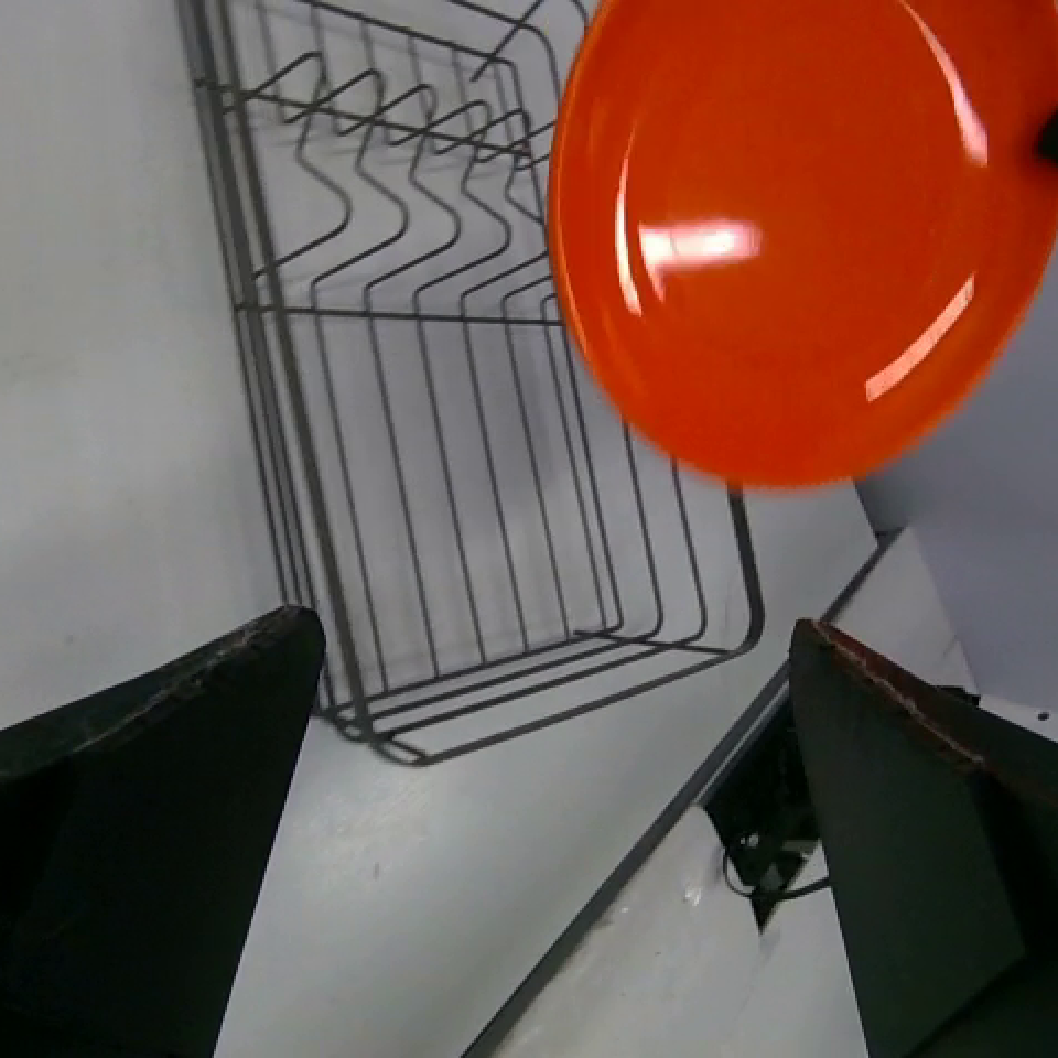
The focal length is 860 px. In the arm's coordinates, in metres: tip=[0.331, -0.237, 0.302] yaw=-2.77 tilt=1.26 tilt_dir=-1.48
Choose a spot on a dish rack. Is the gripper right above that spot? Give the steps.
Dish rack: at (512, 571)
Where the gripper would land: (122, 710)
Offset right in the image ≈ 0.190 m
Offset up in the image ≈ 0.089 m
Image right, in the arm's axes = (cos(yaw), sin(yaw)) = (cos(-2.77), sin(-2.77)) = (-0.932, -0.363)
Image up, in the arm's axes = (-sin(yaw), cos(yaw)) = (0.363, -0.932)
Move = offset right · image right + offset up · image up = 0.190 · (-0.932, -0.363) + 0.089 · (0.363, -0.932) = (-0.145, -0.152) m
Goal = tip + move = (0.331, -0.237) + (-0.145, -0.152) = (0.186, -0.389) m
Distance to move = √((-0.145)² + (-0.152)²) = 0.210 m
Lined up (within 0.02 m)? 0.210 ≥ 0.02, so no
